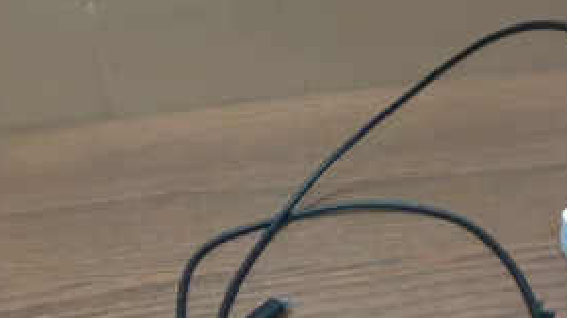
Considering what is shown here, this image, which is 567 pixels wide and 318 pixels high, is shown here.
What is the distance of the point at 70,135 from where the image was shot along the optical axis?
0.616 metres

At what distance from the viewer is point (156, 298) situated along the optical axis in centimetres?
39.4

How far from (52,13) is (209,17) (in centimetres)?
14.8

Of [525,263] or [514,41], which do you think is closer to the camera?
[525,263]

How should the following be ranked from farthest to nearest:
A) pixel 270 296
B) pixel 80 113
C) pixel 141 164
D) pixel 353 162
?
pixel 80 113
pixel 141 164
pixel 353 162
pixel 270 296

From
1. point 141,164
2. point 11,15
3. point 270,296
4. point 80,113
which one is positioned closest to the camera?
point 270,296

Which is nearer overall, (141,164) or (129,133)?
(141,164)

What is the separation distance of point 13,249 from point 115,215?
7.6cm

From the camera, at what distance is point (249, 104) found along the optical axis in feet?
2.057

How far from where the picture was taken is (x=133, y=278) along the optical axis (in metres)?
0.412

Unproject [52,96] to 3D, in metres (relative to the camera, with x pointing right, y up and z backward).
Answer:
(-0.229, 0.061, -0.629)

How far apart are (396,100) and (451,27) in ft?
0.316

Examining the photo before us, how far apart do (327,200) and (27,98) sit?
0.338 metres

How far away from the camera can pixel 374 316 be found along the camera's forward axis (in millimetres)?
365

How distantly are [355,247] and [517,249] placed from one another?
0.298 ft

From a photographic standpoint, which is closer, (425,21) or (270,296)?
(270,296)

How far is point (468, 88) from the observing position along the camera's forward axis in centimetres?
60.1

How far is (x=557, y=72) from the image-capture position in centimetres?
60.7

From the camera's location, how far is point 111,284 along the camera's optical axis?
410 mm

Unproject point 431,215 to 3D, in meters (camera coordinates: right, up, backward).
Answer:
(0.093, -0.035, -0.440)

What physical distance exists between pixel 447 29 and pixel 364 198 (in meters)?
0.218

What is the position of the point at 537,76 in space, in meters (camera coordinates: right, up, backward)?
(0.218, 0.073, -0.604)

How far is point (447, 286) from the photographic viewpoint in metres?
0.381
